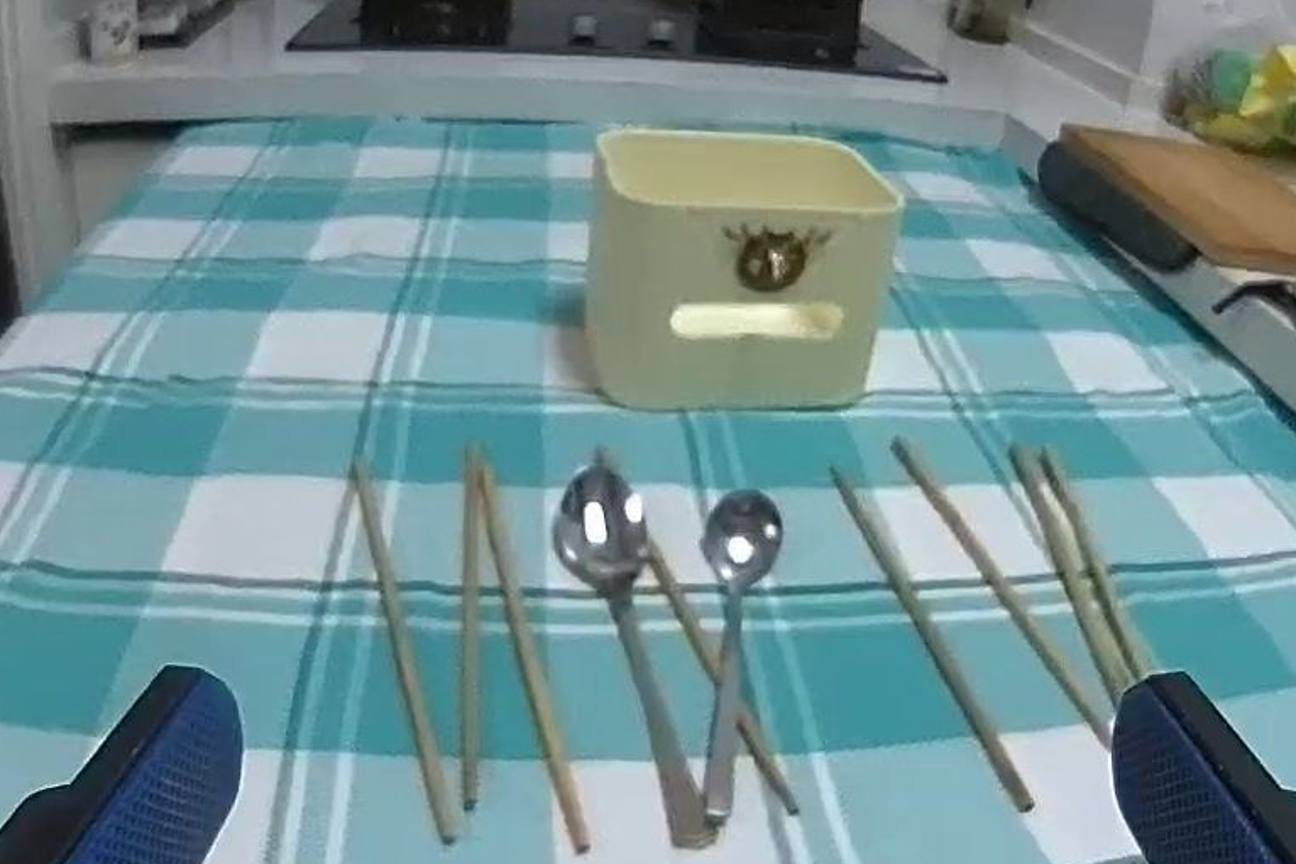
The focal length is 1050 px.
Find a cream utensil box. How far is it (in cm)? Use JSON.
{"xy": [740, 259], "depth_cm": 54.1}
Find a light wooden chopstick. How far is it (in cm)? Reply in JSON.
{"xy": [862, 511], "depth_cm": 51.3}
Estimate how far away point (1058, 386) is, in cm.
65.1
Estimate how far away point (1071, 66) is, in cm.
130.8
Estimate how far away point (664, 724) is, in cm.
38.1
